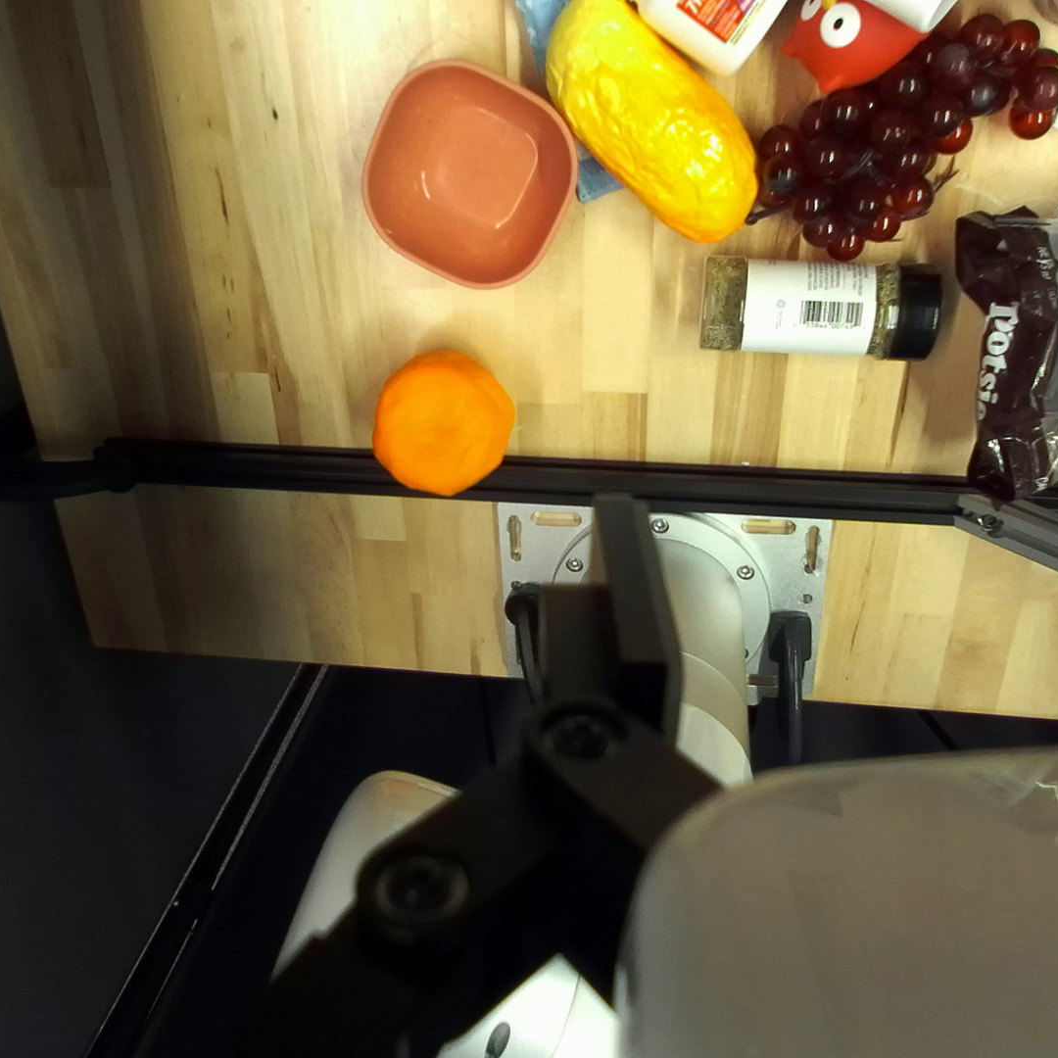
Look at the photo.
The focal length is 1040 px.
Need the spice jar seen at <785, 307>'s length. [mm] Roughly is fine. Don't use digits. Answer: one hundred six millimetres
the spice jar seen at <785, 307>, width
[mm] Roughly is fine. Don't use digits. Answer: forty-one millimetres
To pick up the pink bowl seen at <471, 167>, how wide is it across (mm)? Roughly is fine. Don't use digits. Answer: ninety-six millimetres
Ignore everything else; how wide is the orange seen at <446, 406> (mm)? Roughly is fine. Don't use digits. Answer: sixty-nine millimetres
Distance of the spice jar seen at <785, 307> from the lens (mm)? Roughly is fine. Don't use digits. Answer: four hundred seventy-three millimetres
